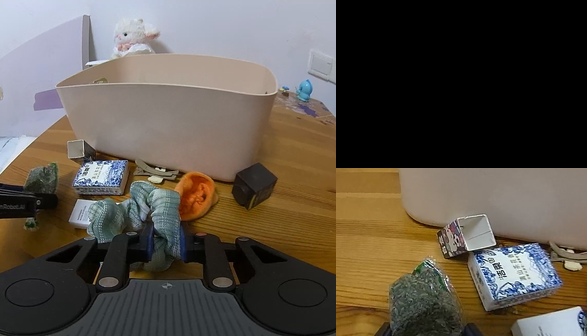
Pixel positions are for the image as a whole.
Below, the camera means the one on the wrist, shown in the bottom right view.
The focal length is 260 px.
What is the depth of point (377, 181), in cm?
29.7
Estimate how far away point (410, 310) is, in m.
0.139
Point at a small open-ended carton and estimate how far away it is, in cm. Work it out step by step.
Position in the image: (466, 235)
Edges: (461, 217), (470, 251)
Apparent span = sqrt((470 - 461)**2 + (251 - 217)**2) = 35 px
True span ~ 2.4 cm
Depth = focal length * true span / apparent span = 260 * 2.4 / 35 = 17.8 cm
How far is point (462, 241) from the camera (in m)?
0.177
